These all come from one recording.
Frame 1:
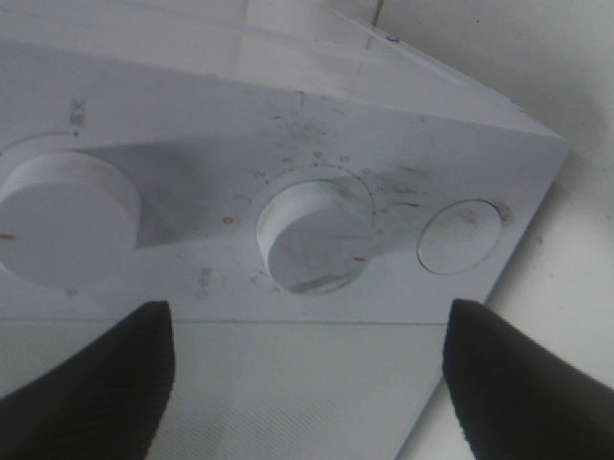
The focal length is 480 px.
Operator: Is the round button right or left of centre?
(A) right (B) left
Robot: A
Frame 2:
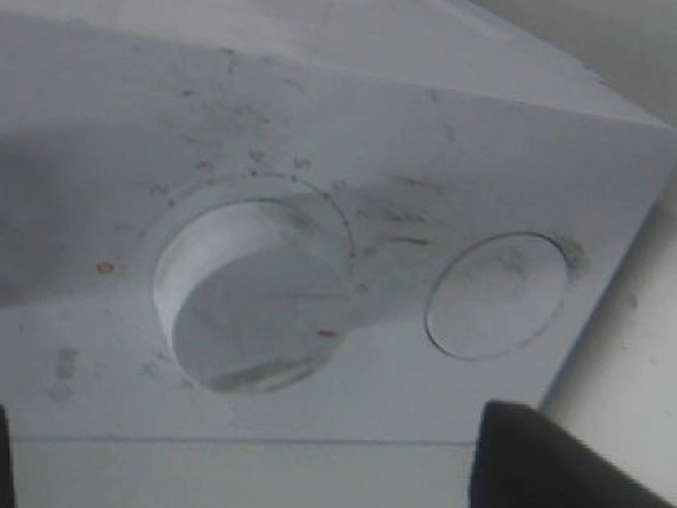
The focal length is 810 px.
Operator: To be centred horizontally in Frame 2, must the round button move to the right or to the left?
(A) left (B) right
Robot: A
